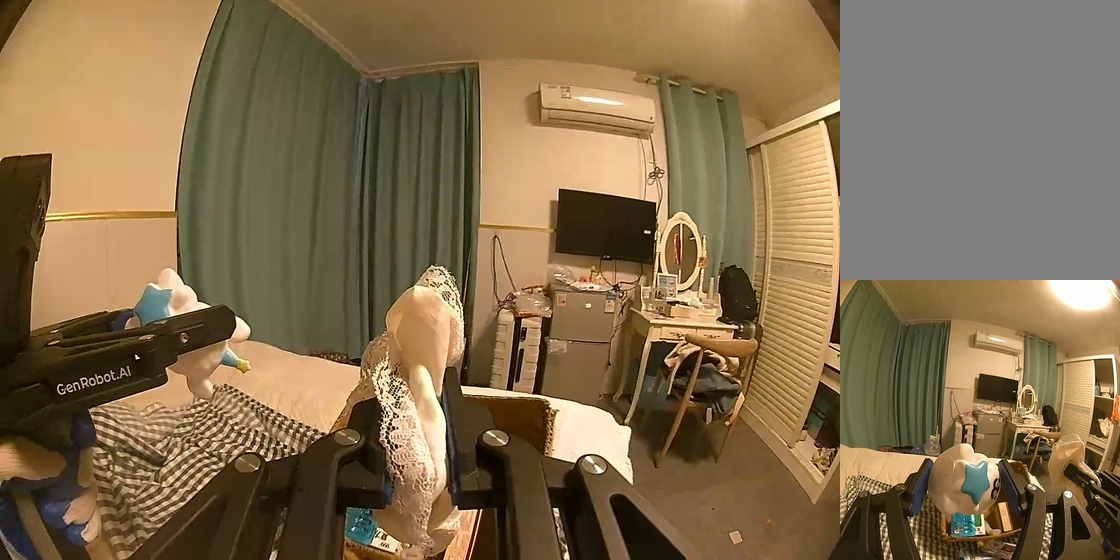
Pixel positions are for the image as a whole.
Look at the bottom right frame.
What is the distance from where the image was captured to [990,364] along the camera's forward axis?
2.098 m

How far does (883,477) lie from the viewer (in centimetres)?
40.0

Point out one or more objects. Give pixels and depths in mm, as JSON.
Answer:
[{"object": "white cloud-shaped toy", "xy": [953, 480], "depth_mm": 85}, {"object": "cream bedspread", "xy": [862, 465], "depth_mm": 421}, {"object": "woven basket", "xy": [948, 536], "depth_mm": 206}, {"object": "blue patterned pack", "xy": [962, 524], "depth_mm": 270}, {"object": "brown box", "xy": [1004, 516], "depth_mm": 315}]

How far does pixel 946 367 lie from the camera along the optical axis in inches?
78.59

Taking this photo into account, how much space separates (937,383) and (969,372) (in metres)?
0.556

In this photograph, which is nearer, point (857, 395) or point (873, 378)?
point (857, 395)

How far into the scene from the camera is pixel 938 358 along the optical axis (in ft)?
6.362

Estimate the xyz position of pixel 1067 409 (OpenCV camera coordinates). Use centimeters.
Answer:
(160.2, -20.3, 202.6)

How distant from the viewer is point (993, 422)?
191.6 centimetres

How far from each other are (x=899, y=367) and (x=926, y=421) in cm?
105.0

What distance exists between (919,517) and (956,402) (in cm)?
192.1

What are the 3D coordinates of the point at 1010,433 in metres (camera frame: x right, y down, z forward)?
(0.494, 0.214, 2.116)

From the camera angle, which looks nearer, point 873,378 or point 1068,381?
point 873,378

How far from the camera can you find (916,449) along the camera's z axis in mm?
1701

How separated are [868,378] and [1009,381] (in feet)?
6.807

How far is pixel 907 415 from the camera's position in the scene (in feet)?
6.602

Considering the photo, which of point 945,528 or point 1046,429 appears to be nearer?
point 945,528

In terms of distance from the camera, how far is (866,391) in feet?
3.507
